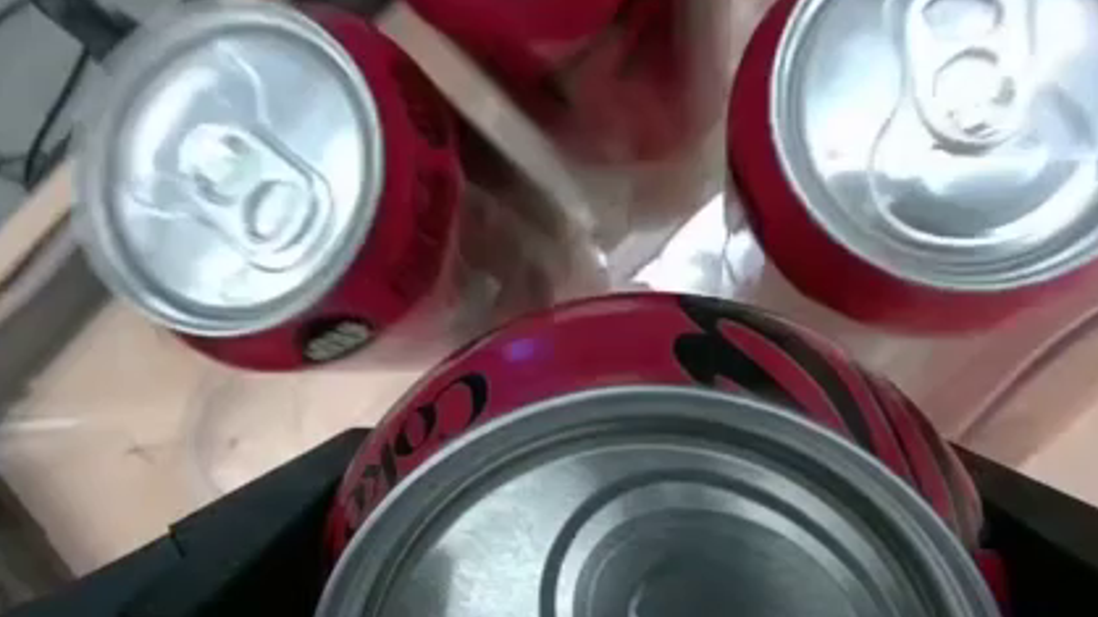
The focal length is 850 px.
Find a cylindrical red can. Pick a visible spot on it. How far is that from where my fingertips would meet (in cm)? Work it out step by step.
Where the fingertips would meet: pixel (640, 477), depth: about 11.0 cm
Cylindrical red can: pixel (282, 208), depth: about 13.4 cm
Ahead = object depth - fingertip depth = 13.4 - 11.0 = 2.4 cm
Right of the fingertips: about -5.4 cm
Down from the fingertips: about -3.8 cm
Straight-line distance = sqrt(ahead^2 + right^2 + down^2) = sqrt(2.4^2 + (-5.4)^2 + (-3.8)^2) = 7.0 cm
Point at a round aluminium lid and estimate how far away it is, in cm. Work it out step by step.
Position in the image: (229, 164)
Opposite edges: (229, 3), (229, 334)
Size in the image = 334 - 3 = 331 px
Physical size: about 5.3 cm
Distance = focal length * physical size / size in the image = 850 * 5.3 / 331 = 13.6 cm
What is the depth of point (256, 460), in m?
0.27
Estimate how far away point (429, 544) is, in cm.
6.6
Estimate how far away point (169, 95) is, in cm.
13.6
